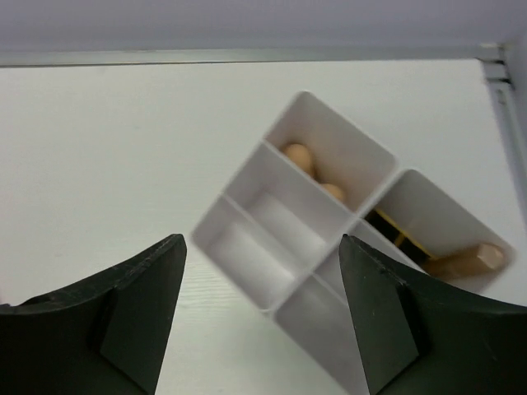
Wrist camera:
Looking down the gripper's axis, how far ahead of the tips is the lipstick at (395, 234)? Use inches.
Close to 3.5 inches.
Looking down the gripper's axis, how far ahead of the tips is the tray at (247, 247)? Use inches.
Close to 4.0 inches.
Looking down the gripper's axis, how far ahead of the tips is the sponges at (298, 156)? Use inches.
Close to 5.7 inches.
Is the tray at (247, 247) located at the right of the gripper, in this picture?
No
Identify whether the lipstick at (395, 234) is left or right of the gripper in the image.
Confirmed: right.
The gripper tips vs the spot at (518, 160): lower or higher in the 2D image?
In the 2D image, the gripper tips appear lower than the spot at (518, 160).
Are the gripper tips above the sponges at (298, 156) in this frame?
No.
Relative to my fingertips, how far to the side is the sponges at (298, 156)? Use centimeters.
It's 3.4 centimeters right.
